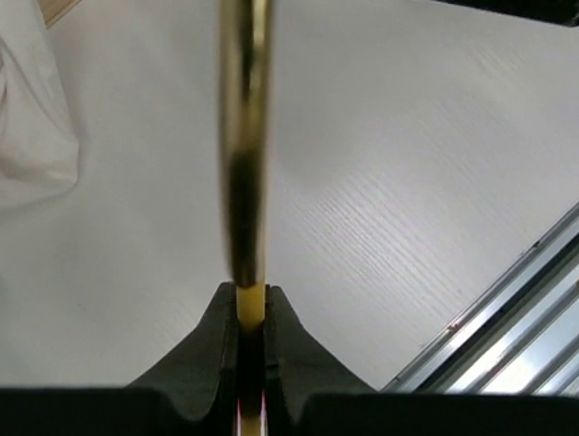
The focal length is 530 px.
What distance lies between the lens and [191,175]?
15.26 inches

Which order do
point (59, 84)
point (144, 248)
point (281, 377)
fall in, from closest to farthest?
point (281, 377) < point (59, 84) < point (144, 248)

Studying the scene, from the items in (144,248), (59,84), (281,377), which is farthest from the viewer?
(144,248)

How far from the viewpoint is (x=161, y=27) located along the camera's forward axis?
0.391m

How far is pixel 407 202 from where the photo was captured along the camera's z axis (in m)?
0.398

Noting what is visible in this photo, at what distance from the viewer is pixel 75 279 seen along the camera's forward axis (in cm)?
37.9

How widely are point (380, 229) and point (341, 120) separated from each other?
0.087 m

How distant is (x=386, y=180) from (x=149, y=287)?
0.193 meters

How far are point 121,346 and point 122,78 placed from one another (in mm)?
199

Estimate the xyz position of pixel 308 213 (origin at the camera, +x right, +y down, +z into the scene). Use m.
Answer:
(0.014, -0.003, 0.392)

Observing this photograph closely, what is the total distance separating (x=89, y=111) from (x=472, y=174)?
0.956 feet

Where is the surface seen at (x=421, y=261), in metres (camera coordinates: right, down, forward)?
(0.098, 0.033, 0.397)

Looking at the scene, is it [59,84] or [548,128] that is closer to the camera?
[59,84]

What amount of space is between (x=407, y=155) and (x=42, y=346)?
30.7 centimetres

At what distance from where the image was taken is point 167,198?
38.6 centimetres

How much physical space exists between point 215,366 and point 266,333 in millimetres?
19

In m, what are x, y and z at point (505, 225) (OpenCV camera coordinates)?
(0.163, 0.006, 0.402)

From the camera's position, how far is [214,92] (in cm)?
39.1

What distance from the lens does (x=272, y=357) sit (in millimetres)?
90

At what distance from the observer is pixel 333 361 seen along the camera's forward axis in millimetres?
89

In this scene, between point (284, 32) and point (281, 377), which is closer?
point (281, 377)

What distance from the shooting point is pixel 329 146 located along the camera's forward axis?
395mm

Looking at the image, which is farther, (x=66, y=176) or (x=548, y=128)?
(x=548, y=128)
